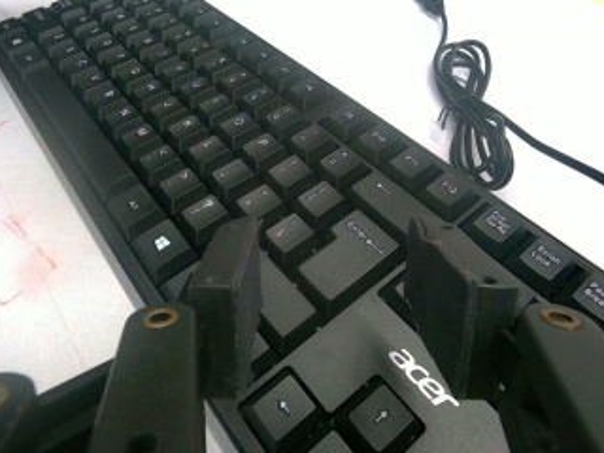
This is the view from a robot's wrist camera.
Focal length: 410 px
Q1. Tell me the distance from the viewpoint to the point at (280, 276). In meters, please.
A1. It's about 0.139 m away.

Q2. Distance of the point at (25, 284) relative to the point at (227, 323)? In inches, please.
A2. I get 5.1 in.

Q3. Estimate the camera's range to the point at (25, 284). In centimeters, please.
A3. Roughly 16.1 cm from the viewpoint.

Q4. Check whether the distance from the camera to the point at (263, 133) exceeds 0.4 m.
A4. nope

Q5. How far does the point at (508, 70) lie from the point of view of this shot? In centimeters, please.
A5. It's roughly 24.7 cm from the lens.

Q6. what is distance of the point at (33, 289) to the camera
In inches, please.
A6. About 6.3 in from the camera.

